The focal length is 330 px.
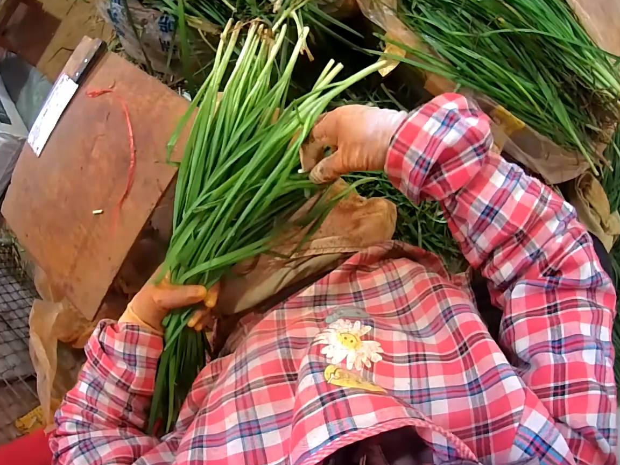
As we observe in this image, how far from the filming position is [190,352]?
1.106ft

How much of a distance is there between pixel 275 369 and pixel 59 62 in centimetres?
114.8

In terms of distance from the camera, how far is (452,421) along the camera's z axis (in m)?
0.182

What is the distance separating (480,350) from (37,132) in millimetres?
782

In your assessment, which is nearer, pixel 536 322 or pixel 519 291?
pixel 536 322

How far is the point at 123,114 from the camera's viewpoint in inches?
18.38

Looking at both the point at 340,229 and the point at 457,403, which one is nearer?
the point at 457,403

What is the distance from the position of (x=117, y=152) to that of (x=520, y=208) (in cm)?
56.5

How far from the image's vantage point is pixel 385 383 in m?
0.223

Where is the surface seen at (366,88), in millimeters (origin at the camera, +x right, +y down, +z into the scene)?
(123, -294, 634)

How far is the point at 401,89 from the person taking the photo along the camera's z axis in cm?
63.5

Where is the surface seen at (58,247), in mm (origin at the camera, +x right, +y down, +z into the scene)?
(-478, 41, 501)

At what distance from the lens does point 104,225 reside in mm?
492

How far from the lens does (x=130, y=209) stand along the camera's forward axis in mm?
485

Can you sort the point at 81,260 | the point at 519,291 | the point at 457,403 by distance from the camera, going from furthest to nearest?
the point at 81,260 > the point at 519,291 > the point at 457,403

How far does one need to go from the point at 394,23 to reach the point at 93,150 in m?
0.564

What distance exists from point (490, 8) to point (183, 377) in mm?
652

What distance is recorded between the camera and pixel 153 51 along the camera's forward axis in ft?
1.735

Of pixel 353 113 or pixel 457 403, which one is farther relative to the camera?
pixel 353 113

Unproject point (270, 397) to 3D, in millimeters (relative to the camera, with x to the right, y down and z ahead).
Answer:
(-25, 122, 220)

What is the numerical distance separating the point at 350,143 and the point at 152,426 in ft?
1.177

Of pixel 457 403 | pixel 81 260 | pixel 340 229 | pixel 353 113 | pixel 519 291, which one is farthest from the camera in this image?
pixel 81 260

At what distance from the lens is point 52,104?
465 mm
